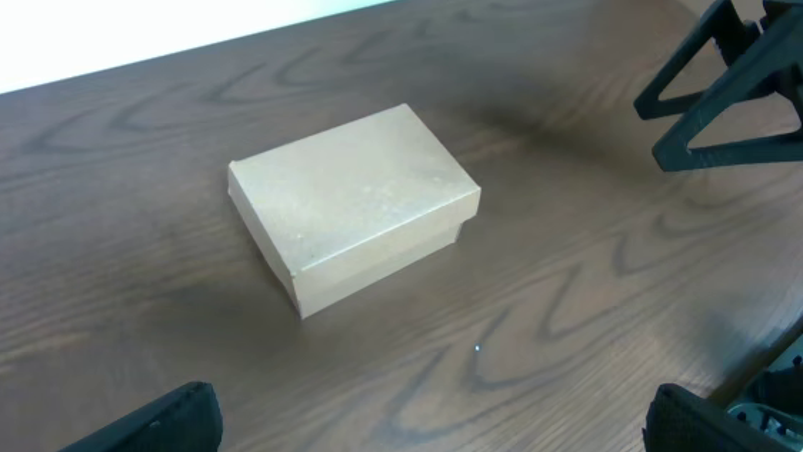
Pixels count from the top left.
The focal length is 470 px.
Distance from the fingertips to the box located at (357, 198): 14 inches.
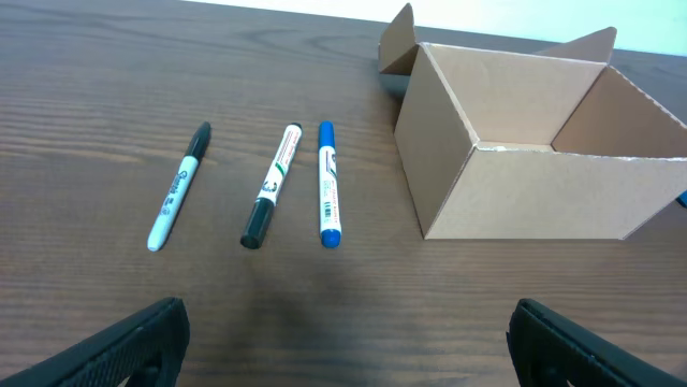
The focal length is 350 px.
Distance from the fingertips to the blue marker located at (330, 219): 7 inches.
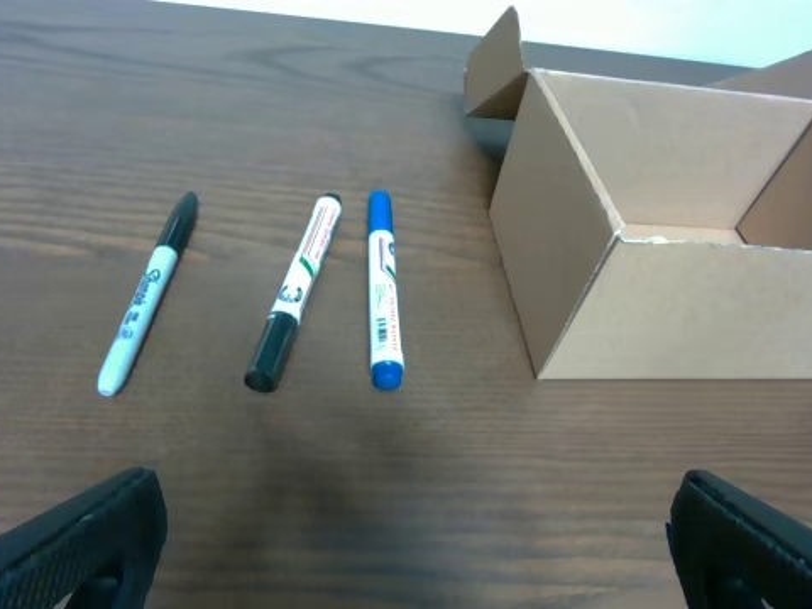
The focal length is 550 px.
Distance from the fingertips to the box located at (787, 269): 8 inches.
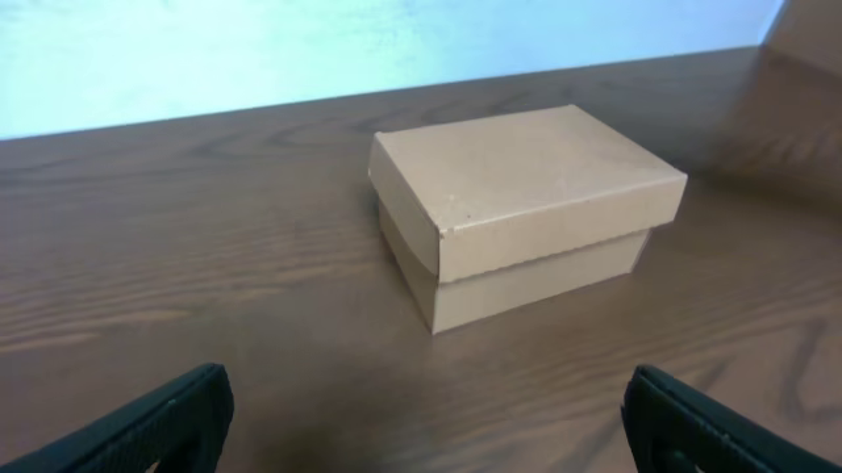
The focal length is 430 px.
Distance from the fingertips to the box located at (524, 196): 8 inches.
